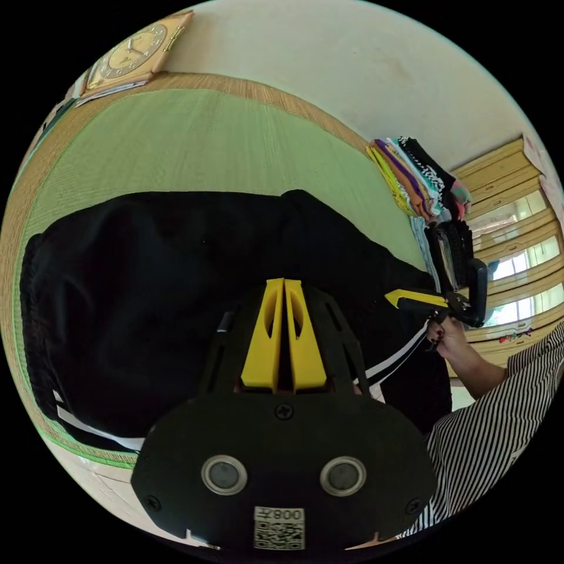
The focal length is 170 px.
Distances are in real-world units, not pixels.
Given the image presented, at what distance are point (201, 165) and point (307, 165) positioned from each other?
0.26m

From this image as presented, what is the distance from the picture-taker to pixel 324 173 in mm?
378

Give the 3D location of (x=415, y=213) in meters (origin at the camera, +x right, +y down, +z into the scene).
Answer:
(0.698, -0.394, 0.662)

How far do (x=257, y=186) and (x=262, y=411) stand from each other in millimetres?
322

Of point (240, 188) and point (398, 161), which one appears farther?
point (398, 161)

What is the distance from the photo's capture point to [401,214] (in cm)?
62.2

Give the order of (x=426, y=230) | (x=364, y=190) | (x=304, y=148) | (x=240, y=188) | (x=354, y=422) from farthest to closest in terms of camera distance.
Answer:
(x=426, y=230), (x=364, y=190), (x=304, y=148), (x=240, y=188), (x=354, y=422)

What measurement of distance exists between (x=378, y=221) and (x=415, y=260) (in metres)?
0.29

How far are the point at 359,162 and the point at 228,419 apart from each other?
820mm

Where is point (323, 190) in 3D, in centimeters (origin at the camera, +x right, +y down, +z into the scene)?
(9.6, -23.5, 35.5)

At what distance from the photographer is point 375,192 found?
516mm

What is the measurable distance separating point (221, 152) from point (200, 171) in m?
0.07

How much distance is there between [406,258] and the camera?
0.51 meters

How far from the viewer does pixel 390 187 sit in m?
0.63

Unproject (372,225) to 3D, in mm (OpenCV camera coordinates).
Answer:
(260, -182, 428)

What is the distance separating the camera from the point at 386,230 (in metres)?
0.47

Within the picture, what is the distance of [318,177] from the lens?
36.0 cm

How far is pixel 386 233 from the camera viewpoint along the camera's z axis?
46.7cm

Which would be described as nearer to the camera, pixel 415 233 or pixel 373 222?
pixel 373 222

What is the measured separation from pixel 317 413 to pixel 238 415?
0.03 metres

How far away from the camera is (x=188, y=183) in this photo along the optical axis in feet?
0.69

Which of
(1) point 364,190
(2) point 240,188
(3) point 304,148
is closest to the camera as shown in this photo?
(2) point 240,188

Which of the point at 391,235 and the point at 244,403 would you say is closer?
the point at 244,403
